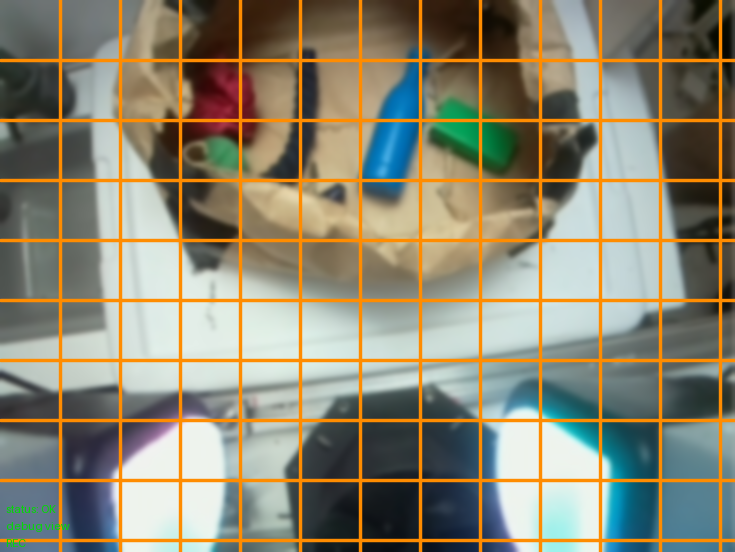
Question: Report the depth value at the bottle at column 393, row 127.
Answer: 267 millimeters

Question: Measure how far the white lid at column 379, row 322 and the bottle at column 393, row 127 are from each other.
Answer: 140 millimeters

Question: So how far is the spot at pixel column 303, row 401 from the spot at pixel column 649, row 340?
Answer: 269 millimeters

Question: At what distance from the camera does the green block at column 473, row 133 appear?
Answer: 271 millimeters

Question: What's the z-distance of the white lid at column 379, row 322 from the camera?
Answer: 279 millimeters

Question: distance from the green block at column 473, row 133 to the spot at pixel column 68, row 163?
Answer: 320 millimeters

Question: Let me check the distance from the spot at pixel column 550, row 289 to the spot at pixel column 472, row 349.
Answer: 75 millimeters

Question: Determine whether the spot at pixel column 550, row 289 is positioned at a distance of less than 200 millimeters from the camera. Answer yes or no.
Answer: no

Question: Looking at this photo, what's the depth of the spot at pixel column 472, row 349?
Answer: 277 millimeters

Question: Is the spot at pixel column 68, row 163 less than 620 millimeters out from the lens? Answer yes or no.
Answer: yes

